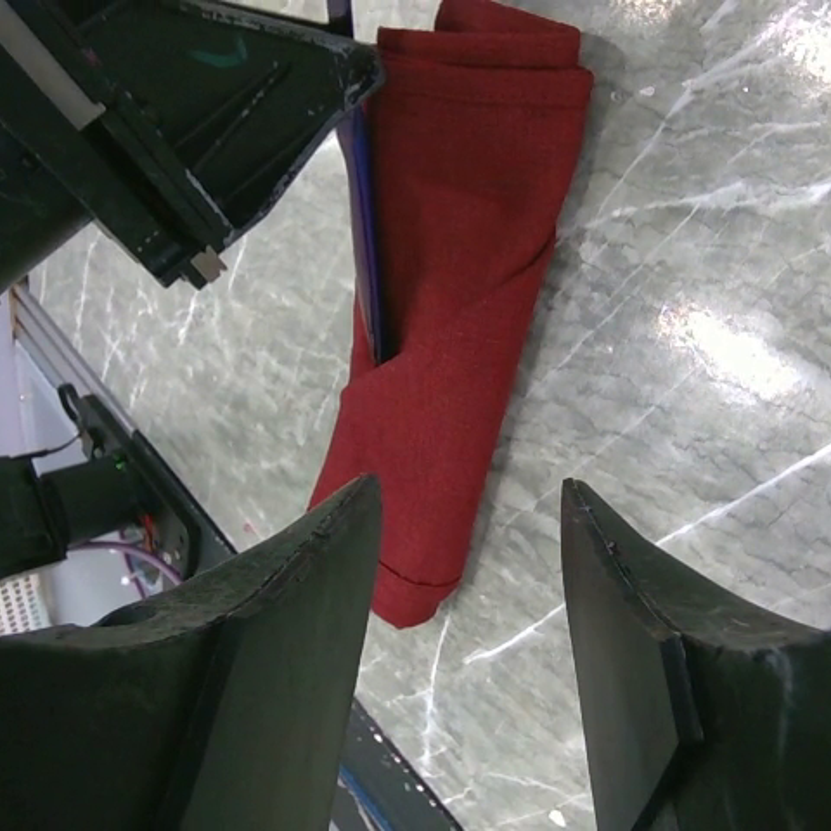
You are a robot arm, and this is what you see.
1. Along the line the hand is pointing, how far ahead of the fingertips does the red cloth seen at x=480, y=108 lie? (in cm) Roughly is fine.
about 13 cm
2. Are the gripper and the red cloth aligned to within 4 cm?
yes
